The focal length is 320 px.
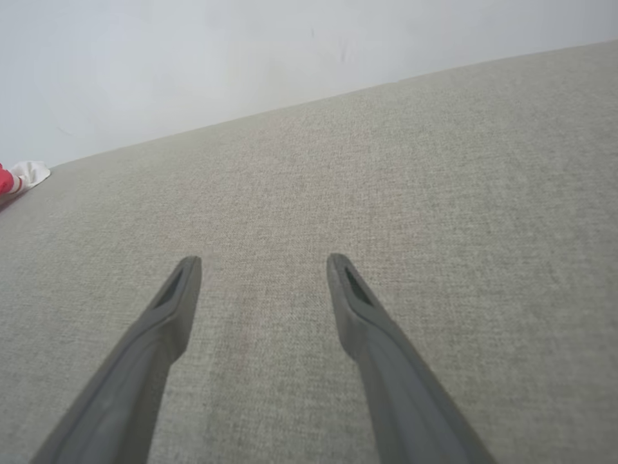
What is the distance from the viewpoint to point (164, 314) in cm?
8.0

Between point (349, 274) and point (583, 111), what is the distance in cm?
17.0

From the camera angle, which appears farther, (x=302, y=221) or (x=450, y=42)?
(x=450, y=42)

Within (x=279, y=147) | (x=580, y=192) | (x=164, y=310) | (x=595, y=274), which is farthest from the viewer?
(x=279, y=147)

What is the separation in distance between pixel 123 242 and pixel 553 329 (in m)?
0.213

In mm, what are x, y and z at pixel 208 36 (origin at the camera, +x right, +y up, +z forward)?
(-151, 294, 484)

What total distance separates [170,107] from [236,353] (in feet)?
1.842

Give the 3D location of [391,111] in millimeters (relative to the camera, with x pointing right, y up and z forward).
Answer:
(58, 85, 239)

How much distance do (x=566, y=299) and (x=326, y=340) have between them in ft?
0.252

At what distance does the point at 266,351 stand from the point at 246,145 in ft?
0.608

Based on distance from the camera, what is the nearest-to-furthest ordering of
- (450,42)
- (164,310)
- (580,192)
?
(164,310)
(580,192)
(450,42)

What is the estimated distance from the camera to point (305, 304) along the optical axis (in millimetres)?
125

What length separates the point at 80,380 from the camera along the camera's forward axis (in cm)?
12.3

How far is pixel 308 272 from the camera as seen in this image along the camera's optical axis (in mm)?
136

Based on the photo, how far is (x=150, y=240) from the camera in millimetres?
184

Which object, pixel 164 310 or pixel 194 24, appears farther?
pixel 194 24

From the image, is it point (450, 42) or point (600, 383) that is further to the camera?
point (450, 42)

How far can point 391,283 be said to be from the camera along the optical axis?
12.3 cm

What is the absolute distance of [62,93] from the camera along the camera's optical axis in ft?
1.878

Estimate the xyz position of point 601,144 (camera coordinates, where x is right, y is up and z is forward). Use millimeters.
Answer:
(132, 39, 155)

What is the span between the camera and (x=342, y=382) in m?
0.100

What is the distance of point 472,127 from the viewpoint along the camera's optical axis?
0.192m

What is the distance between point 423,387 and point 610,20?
55.7 centimetres
